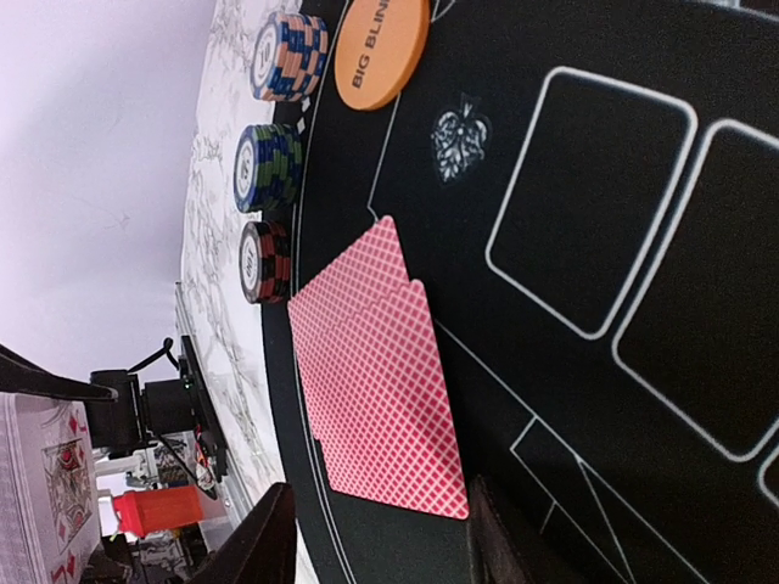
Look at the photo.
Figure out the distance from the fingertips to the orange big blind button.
13.0 cm.
